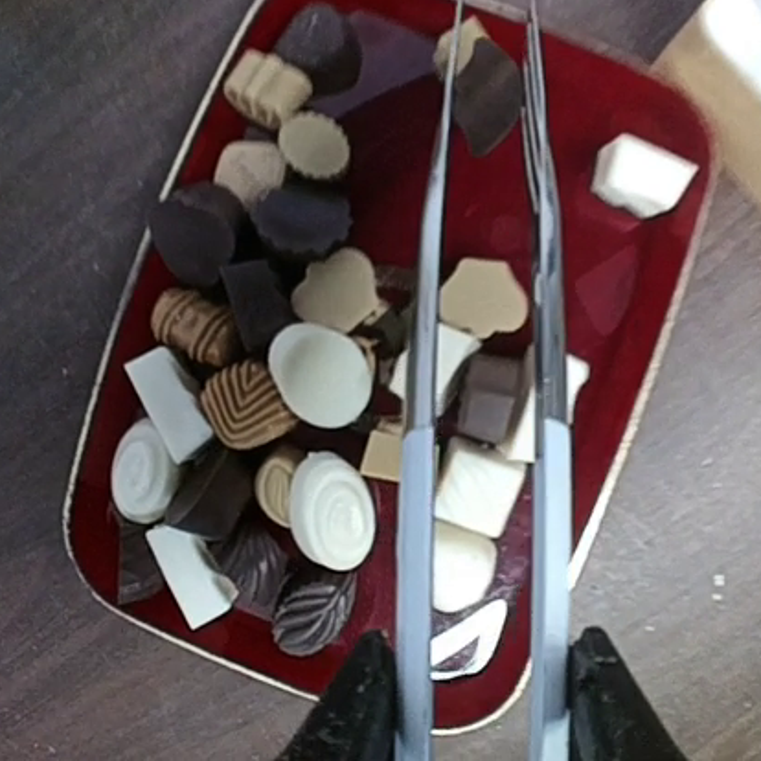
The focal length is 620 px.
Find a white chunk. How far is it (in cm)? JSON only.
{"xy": [638, 177], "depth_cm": 18.4}
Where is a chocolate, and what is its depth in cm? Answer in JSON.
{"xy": [193, 227], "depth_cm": 17.2}
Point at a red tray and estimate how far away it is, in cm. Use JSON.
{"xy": [627, 265], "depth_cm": 20.8}
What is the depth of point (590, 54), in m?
0.19
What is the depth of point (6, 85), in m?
0.20
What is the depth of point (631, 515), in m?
0.21
